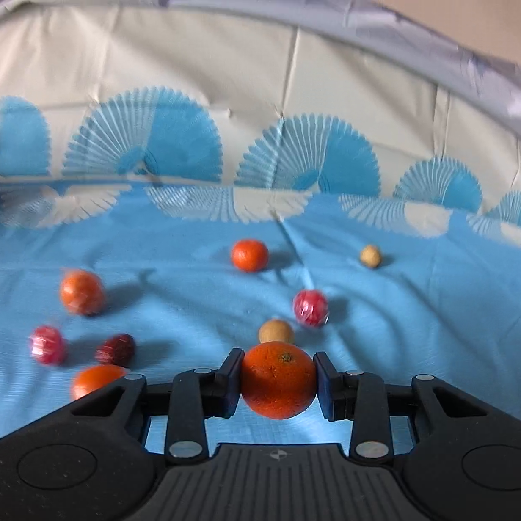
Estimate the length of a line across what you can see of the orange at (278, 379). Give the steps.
Actual size: about 3.1 cm
Edges: (278, 341), (278, 419)
Apparent size = 419 - 341 = 78 px
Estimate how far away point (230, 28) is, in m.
0.394
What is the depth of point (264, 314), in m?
0.265
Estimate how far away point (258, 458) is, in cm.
5.5
